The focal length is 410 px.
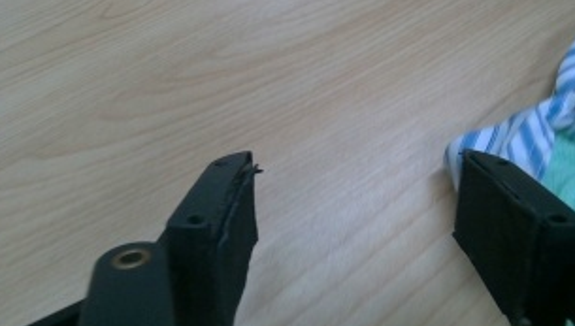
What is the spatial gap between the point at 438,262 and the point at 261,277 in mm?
65

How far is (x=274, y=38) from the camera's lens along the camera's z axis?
0.193 m

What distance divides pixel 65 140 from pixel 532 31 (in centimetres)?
22.1

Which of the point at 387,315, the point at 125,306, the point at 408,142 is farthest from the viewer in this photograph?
the point at 408,142

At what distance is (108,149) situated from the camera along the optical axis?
169 millimetres

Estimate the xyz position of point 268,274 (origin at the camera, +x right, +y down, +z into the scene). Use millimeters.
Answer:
(-6, 40, 148)

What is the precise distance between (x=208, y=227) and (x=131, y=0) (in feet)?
0.559

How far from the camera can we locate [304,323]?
0.141m

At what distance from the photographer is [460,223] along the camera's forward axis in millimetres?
105

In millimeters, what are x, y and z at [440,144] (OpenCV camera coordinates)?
(65, -8, 169)

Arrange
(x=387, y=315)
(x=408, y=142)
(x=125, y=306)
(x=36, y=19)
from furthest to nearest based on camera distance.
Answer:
(x=36, y=19) → (x=408, y=142) → (x=387, y=315) → (x=125, y=306)

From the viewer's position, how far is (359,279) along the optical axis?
0.481 ft

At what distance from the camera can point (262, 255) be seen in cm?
15.1

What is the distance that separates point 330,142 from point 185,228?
0.107 meters

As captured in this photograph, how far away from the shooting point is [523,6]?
7.95 inches

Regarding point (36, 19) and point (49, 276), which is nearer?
point (49, 276)

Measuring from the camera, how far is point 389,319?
0.141 metres

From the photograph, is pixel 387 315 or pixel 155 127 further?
pixel 155 127

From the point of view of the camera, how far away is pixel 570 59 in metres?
0.174

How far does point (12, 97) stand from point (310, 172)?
13.0cm

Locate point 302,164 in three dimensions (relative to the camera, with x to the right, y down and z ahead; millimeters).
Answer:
(6, 1, 166)

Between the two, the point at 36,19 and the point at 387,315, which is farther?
the point at 36,19

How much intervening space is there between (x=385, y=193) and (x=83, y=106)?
13.0 centimetres
